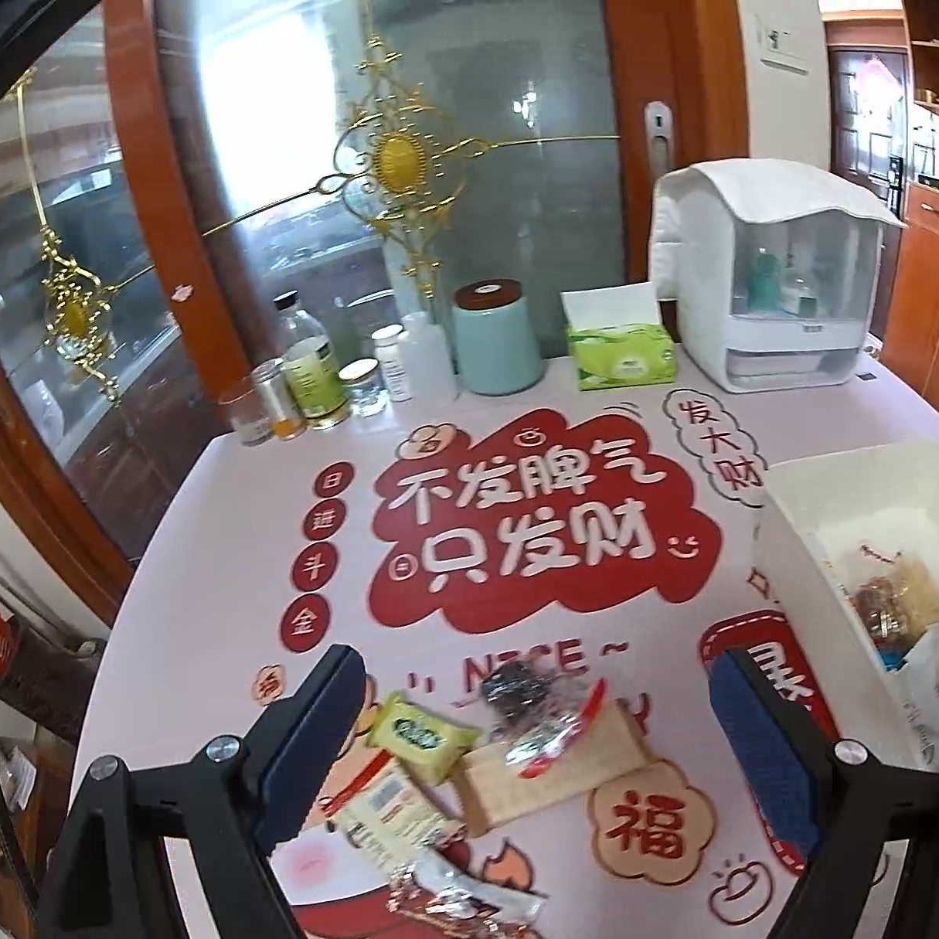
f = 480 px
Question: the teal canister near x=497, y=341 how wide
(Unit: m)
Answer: It measures about 0.103 metres.

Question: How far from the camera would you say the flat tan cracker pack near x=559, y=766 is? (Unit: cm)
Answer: Approximately 27.1 centimetres.

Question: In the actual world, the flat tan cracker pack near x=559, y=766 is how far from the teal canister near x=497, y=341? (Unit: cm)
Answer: The distance is about 47.1 centimetres.

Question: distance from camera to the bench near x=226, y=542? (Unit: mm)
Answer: 475 millimetres from the camera.

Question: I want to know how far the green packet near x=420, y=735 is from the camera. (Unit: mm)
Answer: The depth is 292 millimetres.

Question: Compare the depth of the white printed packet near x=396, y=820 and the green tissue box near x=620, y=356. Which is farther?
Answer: It would be the green tissue box.

